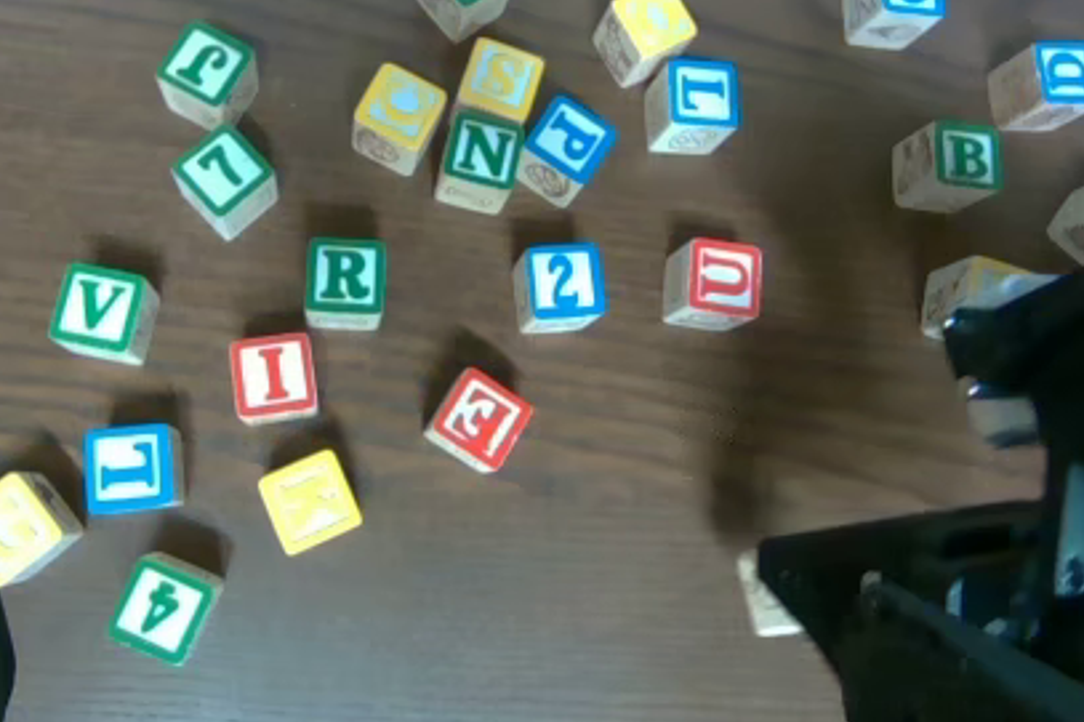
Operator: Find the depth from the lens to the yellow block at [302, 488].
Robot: Roughly 31.7 cm
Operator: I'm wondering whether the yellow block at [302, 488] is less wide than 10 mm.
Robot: No
